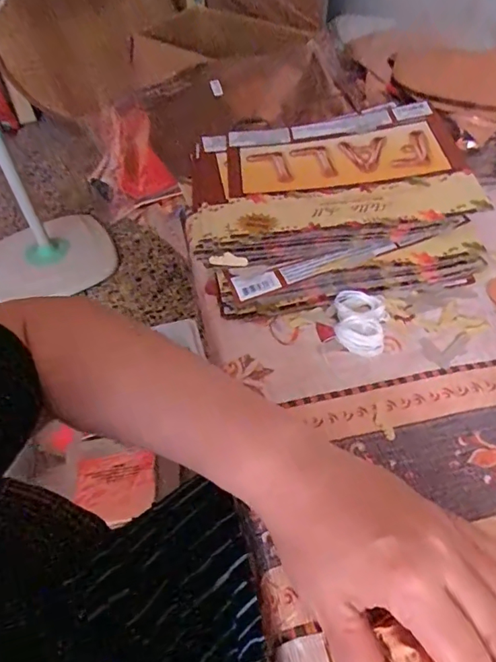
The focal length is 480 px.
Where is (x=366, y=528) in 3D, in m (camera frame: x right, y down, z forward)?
(0.054, 0.089, 0.217)

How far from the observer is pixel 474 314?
0.349m

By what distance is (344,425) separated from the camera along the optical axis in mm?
303

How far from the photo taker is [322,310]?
14.14 inches

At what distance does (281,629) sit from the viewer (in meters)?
0.240

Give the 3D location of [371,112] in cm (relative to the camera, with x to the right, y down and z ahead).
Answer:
(11.4, -20.2, 43.9)

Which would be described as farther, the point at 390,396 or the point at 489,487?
the point at 390,396

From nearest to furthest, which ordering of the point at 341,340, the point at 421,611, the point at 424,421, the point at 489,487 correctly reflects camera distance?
the point at 421,611
the point at 489,487
the point at 424,421
the point at 341,340

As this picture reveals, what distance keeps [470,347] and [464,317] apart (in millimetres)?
26

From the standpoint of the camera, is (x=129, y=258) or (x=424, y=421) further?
(x=129, y=258)

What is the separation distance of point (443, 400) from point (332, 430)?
76mm

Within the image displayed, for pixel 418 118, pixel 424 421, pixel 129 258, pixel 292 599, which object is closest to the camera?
pixel 292 599

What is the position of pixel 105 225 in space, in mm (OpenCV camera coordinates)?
(-426, -314, 1431)

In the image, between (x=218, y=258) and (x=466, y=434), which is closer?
(x=466, y=434)

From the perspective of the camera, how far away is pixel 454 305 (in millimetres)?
353

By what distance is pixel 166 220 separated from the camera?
1.572 feet

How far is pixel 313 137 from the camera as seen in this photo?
43.6 cm

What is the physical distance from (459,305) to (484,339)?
33 mm

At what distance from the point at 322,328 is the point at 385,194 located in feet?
0.400

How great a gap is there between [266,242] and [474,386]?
0.175 metres

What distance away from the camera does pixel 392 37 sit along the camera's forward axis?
1.686 feet

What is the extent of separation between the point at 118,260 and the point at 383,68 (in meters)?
1.089

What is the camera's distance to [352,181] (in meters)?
0.384
